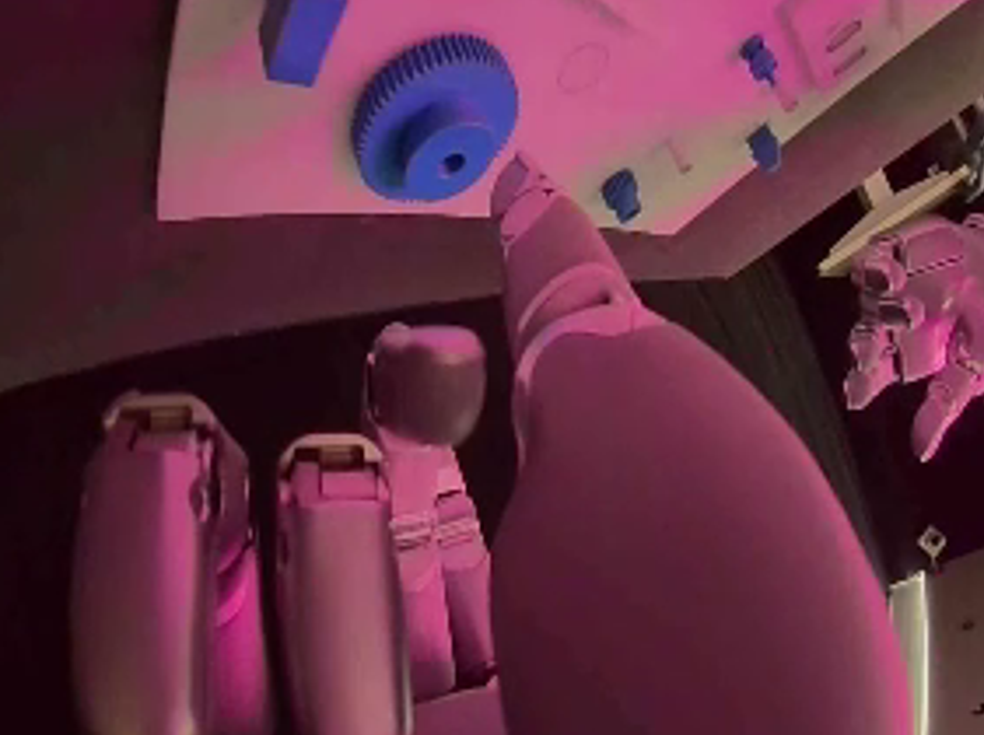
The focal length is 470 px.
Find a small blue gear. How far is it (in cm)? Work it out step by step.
Pixel: (435, 113)
Endpoints: (370, 184), (499, 55)
Apparent size = √((499 - 370)² + (184 - 55)²) = 182 px
Real size ≈ 5.5 cm
Depth = focal length · real size / apparent size = 470 · 5.5 / 182 = 14.2 cm
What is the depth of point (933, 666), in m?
1.61
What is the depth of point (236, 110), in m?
0.11
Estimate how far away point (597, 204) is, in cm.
28.3
